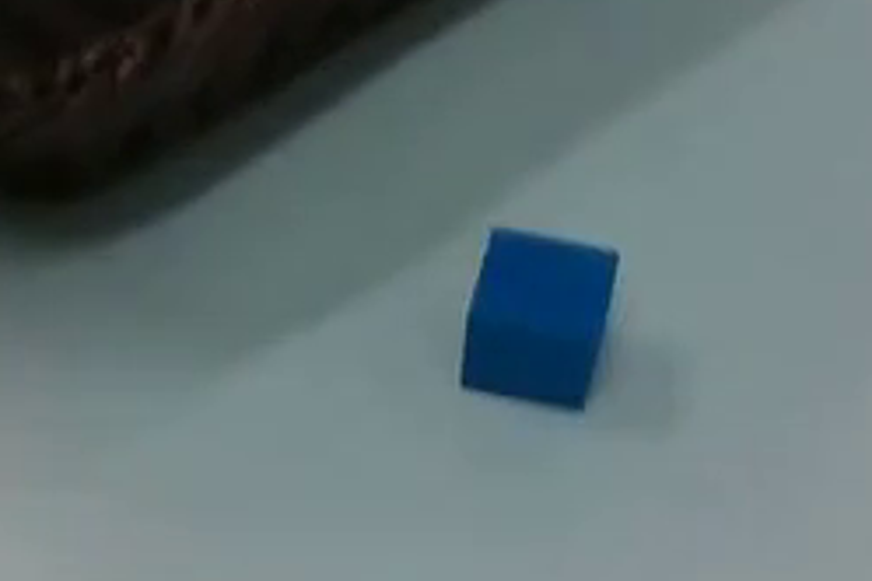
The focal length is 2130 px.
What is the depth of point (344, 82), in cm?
55.1
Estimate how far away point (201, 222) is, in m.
0.518
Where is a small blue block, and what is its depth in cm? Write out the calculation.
Position in the image: (541, 313)
Endpoints: (522, 401), (554, 239)
Span in pixels = sqrt((554 - 522)**2 + (401 - 239)**2) = 165 px
Real span ~ 3.7 cm
Distance from the camera = focal length * real span / span in pixels = 2130 * 3.7 / 165 = 47.8 cm
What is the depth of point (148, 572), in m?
0.451
